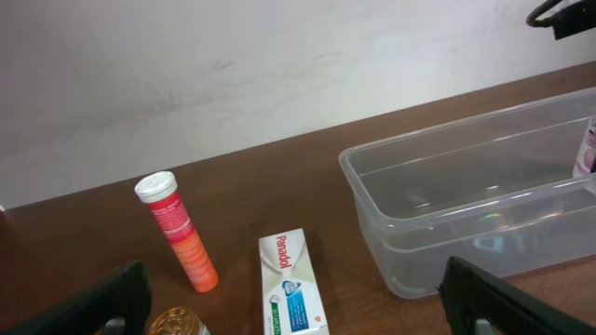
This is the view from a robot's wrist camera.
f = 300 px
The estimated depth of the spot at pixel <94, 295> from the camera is 0.071 meters.
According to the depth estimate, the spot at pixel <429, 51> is 0.598 meters from the camera.
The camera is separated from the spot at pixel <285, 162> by 0.542 meters.
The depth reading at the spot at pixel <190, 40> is 0.525 meters.
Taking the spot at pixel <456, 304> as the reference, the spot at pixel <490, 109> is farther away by 0.473 meters.
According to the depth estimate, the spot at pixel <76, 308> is 0.065 meters from the camera.
